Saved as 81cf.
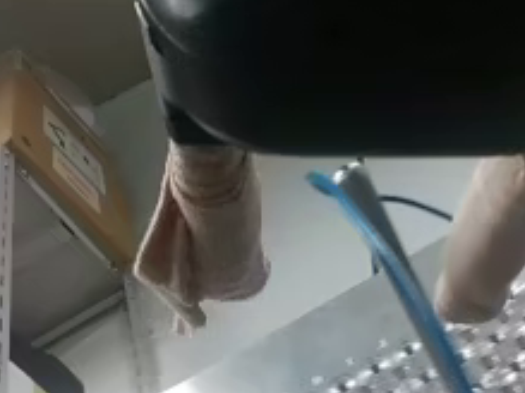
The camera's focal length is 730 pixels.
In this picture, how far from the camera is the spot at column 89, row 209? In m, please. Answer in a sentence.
The spot at column 89, row 209 is at a depth of 1.62 m.
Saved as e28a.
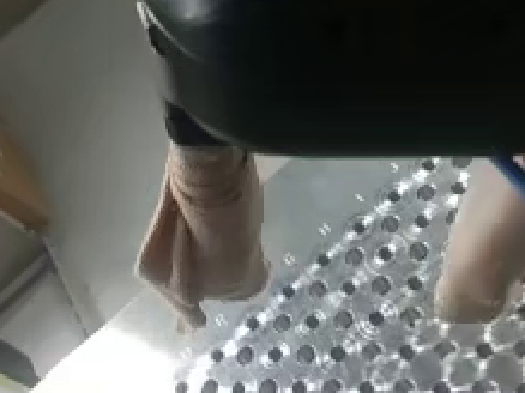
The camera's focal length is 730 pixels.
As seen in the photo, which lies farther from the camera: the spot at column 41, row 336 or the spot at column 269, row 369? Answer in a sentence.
Comparing the spot at column 41, row 336 with the spot at column 269, row 369, the object at greater depth is the spot at column 41, row 336.
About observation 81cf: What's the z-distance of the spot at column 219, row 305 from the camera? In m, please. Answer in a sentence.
From the lens, the spot at column 219, row 305 is about 1.52 m away.
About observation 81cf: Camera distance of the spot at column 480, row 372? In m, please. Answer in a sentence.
The z-distance from the camera to the spot at column 480, row 372 is 0.34 m.
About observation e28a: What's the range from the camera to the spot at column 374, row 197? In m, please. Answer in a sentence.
The image puts the spot at column 374, row 197 at a depth of 0.31 m.
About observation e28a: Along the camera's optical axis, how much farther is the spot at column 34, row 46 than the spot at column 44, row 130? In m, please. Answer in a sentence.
The depth of the spot at column 34, row 46 minus the depth of the spot at column 44, row 130 comes out to 0.31 m.
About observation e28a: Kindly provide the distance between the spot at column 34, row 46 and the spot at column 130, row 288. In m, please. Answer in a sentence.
The segment joining the spot at column 34, row 46 and the spot at column 130, row 288 has a length of 1.07 m.
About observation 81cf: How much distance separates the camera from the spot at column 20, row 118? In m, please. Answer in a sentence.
The spot at column 20, row 118 lies at roughly 1.55 m from the camera.
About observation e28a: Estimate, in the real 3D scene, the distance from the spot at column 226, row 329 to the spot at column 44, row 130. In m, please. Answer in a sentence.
The direct distance between the spot at column 226, row 329 and the spot at column 44, row 130 works out to 1.66 m.
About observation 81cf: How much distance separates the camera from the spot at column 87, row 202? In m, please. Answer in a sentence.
In camera coordinates, the spot at column 87, row 202 has a depth of 1.62 m.
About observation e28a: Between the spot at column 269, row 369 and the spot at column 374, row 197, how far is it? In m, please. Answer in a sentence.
A string stretched from the spot at column 374, row 197 to the spot at column 269, row 369 would measure 0.08 m.
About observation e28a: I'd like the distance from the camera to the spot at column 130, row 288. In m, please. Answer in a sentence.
The z-distance from the camera to the spot at column 130, row 288 is 1.40 m.
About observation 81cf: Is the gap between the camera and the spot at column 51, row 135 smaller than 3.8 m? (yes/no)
Yes
